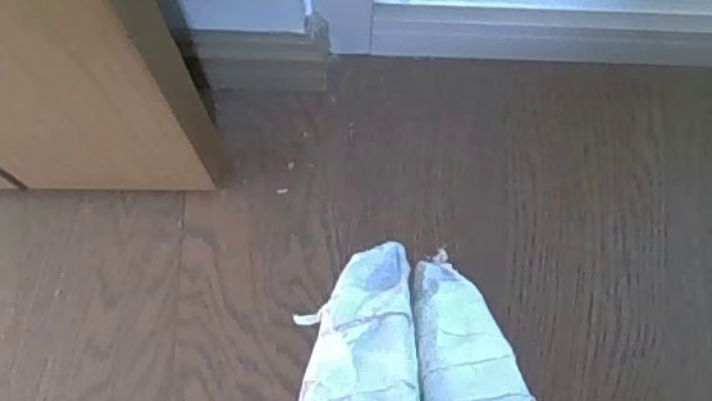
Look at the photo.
As for point (131,118) and point (605,232), the farther away is point (605,232).
Comparing how far point (129,155) and point (210,203) are from the camera, the farther is point (210,203).
The estimated depth of point (692,300) from the camera is 66.7 cm.
In camera coordinates, point (204,337) has a depth of 64.9 cm.
Point (131,118) lies at a distance from point (204,337) of about 21.0 cm.
The vector from point (692,300) to point (605,232) has a length of 8.7 cm.
Point (129,155) lies at a distance from point (196,4) of about 11.7 cm.
